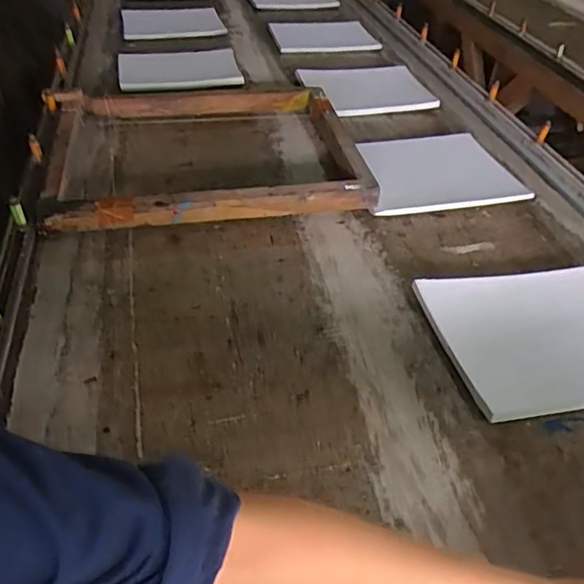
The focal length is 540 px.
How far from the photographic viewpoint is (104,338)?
65.6 cm

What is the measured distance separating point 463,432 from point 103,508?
41.5 centimetres

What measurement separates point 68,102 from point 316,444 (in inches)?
32.03

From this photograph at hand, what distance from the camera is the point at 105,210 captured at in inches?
30.09

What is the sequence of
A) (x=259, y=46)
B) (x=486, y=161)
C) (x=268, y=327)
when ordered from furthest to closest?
(x=259, y=46)
(x=486, y=161)
(x=268, y=327)

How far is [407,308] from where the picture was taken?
27.95 inches

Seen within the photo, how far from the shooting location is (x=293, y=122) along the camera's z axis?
1074 mm

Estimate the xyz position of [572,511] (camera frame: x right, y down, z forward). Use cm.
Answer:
(27.1, 21.3, 52.0)

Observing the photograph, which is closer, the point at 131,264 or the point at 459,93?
the point at 131,264

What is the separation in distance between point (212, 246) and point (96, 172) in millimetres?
296

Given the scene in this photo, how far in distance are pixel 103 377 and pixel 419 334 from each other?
38.3 centimetres

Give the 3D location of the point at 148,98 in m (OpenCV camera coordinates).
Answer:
(-0.285, -0.384, 1.071)

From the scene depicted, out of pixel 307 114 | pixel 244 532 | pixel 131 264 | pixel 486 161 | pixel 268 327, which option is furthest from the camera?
pixel 307 114

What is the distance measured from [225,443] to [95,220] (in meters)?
0.401

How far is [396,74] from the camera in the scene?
123.0 centimetres

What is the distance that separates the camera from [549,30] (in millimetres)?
1833

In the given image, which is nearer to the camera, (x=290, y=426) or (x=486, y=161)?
(x=290, y=426)

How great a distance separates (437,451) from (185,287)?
376 millimetres

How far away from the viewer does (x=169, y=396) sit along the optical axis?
58.7 cm

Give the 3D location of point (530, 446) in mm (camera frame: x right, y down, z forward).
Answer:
(248, 161, 559)

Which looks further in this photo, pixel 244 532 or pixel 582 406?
pixel 582 406

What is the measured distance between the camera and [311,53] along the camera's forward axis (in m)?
1.382

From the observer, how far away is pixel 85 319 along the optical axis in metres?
0.678
